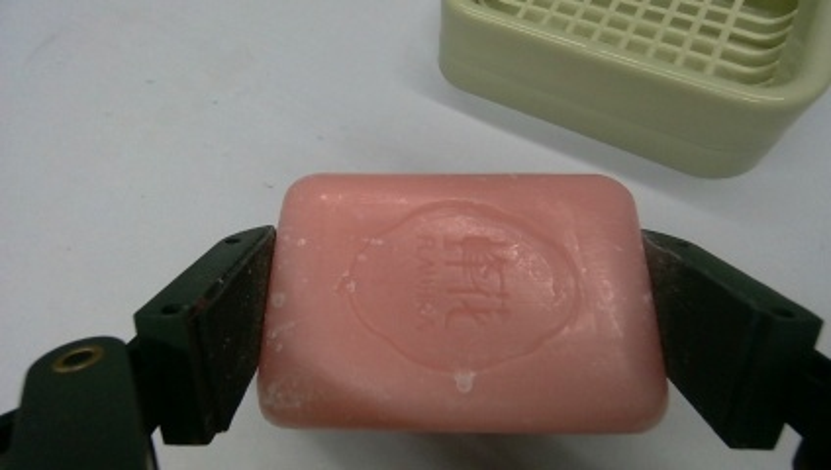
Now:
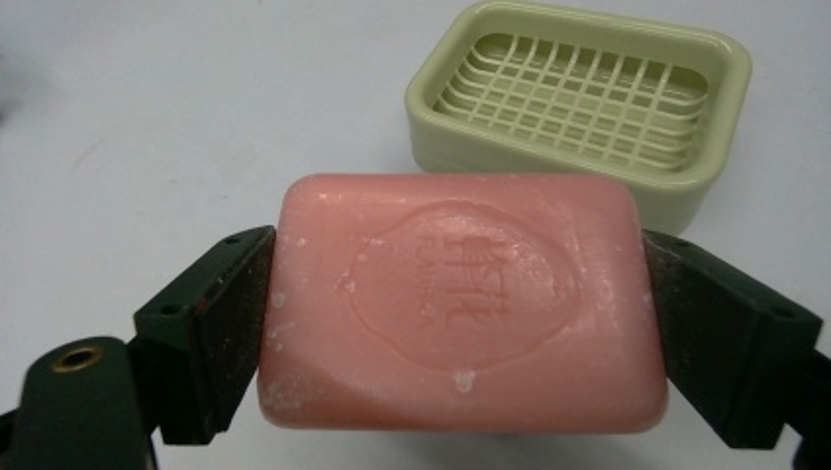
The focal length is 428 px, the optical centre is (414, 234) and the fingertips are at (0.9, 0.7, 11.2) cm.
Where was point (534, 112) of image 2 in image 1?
[597, 7]
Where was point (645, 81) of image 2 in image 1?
out of view
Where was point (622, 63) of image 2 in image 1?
out of view
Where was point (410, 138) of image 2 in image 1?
[443, 42]
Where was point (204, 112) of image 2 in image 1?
[191, 7]
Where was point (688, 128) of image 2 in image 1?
[780, 30]
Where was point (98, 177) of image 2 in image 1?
[59, 71]
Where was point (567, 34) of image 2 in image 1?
out of view
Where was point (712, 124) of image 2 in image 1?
[812, 37]
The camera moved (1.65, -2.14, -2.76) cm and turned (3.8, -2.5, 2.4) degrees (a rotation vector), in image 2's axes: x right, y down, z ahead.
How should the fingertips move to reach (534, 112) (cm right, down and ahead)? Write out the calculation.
In image 1: (597, 7)
Lens distortion: small
Without the rotation = (597, 7) rotated by (-3.8, 2.5, -2.4) degrees = (604, 31)
Disparity in y = 31 - 112 = -81 px
Pixels from centre = 31 - 234 = -203 px
Depth = (focal length * move down - pixels from centre * move ahead) / disparity = (428 * (-2.14) - (-203) * (-2.76)) / (-81) = (-915.92 - 560.28) / (-81) = -1476.2 / (-81) = 18.2 cm
Right of the camera = (x - centre x) * depth / focal length = (534 - 414) * 18.2 / 428 = 5.1 cm
Down from the camera = (y - centre y) * depth / focal length = (112 - 234) * 18.2 / 428 = -5.2 cm
Offset = (right, down, depth) - fingertips = (5.1, -5.2, 18.2) - (0.9, 0.7, 11.2) = (4.2, -5.9, 7.0) cm
Between the fingers? no
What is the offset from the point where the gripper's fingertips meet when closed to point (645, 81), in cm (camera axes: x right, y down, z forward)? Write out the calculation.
In image 1: out of view, so can't triangulate
Depth by eye ≈ 18.6 cm
Right of the camera = (x - centre x) * depth / focal length = (645 - 414) * 18.6 / 428 = 10.0 cm
Down from the camera = (y - centre y) * depth / focal length = (81 - 234) * 18.6 / 428 = -6.6 cm
Offset = (right, down, depth) - fingertips = (10.0, -6.6, 18.6) - (0.9, 0.7, 11.2) = (9.1, -7.3, 7.4) cm
Between the fingers? no
